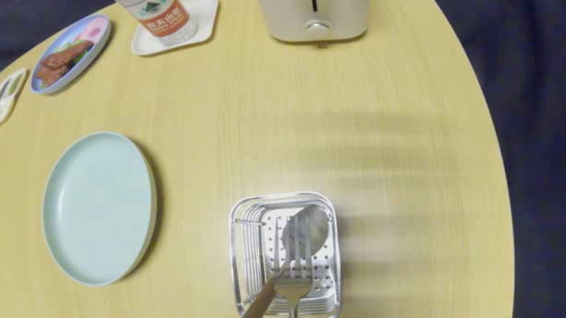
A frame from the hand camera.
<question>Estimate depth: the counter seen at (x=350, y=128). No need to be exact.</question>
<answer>That's 32 cm.</answer>
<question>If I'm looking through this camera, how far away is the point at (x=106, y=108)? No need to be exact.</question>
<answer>Somewhere near 38 cm.</answer>
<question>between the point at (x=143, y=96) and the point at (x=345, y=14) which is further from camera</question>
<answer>Looks like the point at (x=143, y=96).</answer>
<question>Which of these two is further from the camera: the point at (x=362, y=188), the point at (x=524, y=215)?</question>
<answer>the point at (x=524, y=215)</answer>
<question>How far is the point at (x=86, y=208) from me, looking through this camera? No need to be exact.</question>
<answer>The camera is 33 cm from the point at (x=86, y=208).</answer>
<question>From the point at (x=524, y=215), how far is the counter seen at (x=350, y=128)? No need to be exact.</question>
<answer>approx 64 cm</answer>
